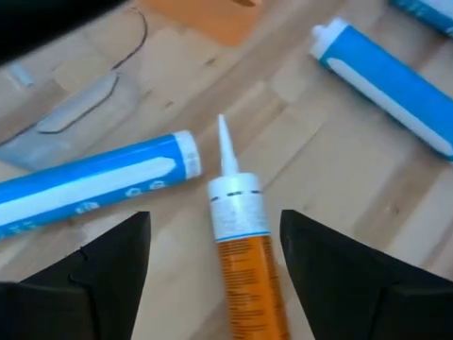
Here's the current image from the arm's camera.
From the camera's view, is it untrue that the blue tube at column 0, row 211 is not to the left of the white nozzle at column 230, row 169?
yes

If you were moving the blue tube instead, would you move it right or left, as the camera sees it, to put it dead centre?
right

